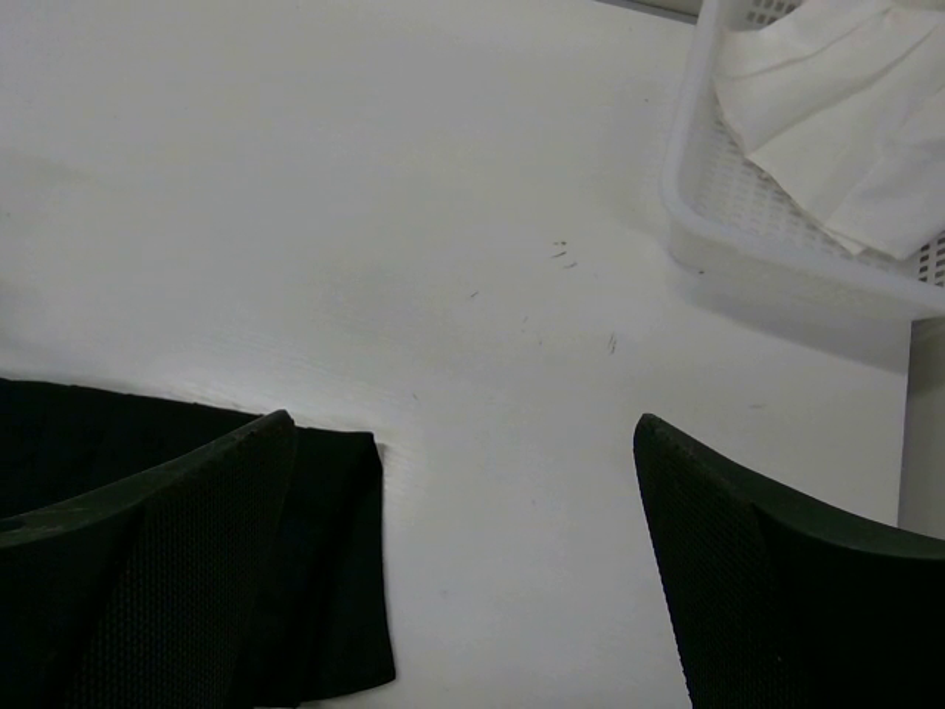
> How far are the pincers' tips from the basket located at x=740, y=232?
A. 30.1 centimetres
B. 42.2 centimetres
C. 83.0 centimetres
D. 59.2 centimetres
A.
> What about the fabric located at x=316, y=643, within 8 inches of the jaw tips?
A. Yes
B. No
B.
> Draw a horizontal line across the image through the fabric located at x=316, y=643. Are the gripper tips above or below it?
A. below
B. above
B.
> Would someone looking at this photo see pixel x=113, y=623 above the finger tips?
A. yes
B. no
B.
